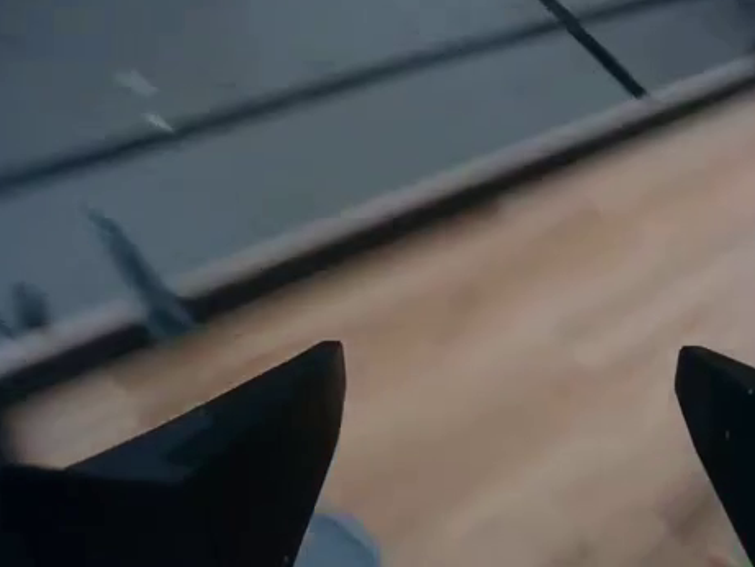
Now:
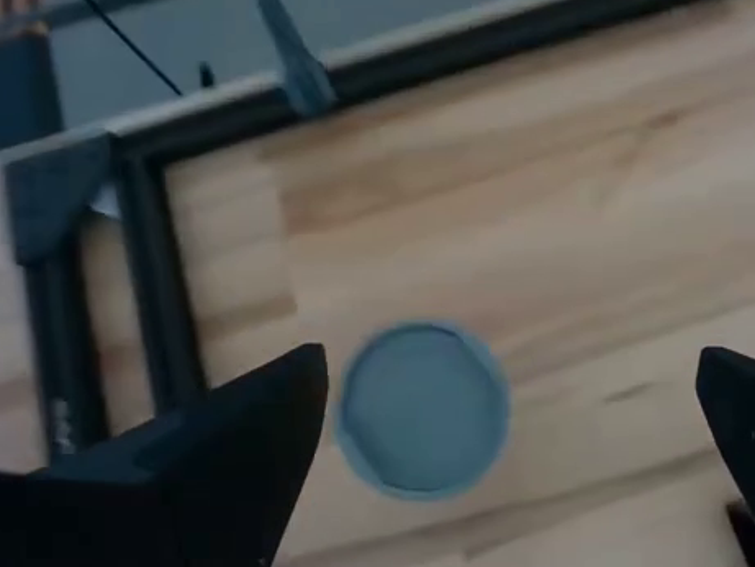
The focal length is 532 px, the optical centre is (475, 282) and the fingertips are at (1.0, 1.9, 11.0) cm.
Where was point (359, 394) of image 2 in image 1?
out of view
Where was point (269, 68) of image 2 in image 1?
[117, 297]
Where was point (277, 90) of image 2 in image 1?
[131, 321]
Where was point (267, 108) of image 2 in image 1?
[121, 338]
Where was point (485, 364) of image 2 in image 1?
[358, 537]
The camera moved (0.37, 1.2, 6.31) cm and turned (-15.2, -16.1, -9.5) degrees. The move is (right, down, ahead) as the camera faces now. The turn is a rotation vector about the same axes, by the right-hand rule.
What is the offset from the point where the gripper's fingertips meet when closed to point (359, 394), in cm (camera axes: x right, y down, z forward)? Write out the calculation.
Same point in image 1: out of view, so can't triangulate
Depth: about 19.2 cm
Right of the camera = (x - centre x) * depth / focal length = (359 - 475) * 19.2 / 532 = -4.2 cm
Down from the camera = (y - centre y) * depth / focal length = (394 - 282) * 19.2 / 532 = 4.0 cm
Offset = (right, down, depth) - fingertips = (-4.2, 4.0, 19.2) - (1.0, 1.9, 11.0) = (-5.2, 2.1, 8.2) cm
Between the fingers? no
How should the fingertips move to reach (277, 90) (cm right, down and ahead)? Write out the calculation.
Same point in image 1: (131, 321)
Lens distortion: small
Without the rotation = (131, 321) rotated by (15.2, 16.1, 9.5) degrees = (318, 142)
Shift in y = 142 - 90 = 52 px
Pixels from centre = 142 - 282 = -140 px
Depth = (focal length * move down - pixels from centre * move ahead) / shift = (532 * 1.2 - (-140) * 6.31) / 52 = (638.4 - (-883.4)) / 52 = 1521.8 / 52 = 29.3 cm
Right of the camera = (x - centre x) * depth / focal length = (277 - 475) * 29.3 / 532 = -10.9 cm
Down from the camera = (y - centre y) * depth / focal length = (90 - 282) * 29.3 / 532 = -10.6 cm
Offset = (right, down, depth) - fingertips = (-10.9, -10.6, 29.3) - (1.0, 1.9, 11.0) = (-11.9, -12.5, 18.3) cm
Between the fingers? no
